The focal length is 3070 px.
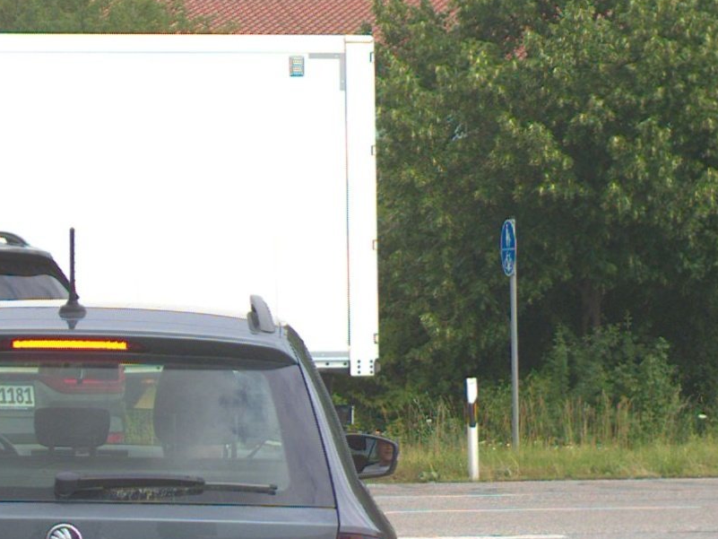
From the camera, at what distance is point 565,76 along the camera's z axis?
37.8m

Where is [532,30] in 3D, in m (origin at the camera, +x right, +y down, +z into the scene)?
(2.27, -3.11, 40.32)

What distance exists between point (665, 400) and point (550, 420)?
1.51 m

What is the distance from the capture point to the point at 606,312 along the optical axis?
4053cm

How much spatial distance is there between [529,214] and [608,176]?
1165 millimetres

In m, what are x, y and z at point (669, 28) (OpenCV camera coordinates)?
(3.80, -2.93, 37.87)

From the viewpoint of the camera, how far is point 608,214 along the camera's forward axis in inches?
1508

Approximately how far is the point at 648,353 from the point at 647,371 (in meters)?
0.78

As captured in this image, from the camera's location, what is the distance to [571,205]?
38173mm

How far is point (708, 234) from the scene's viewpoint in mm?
39044

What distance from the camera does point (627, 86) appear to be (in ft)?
127

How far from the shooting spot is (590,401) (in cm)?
3903

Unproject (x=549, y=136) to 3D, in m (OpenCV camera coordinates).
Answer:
(2.33, -1.61, 37.63)

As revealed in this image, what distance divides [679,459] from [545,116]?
7.48 metres

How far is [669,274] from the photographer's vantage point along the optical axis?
39.1 m

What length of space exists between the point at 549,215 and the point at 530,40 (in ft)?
10.2

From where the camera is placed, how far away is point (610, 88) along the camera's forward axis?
38.4 meters

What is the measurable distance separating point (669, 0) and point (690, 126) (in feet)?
7.24
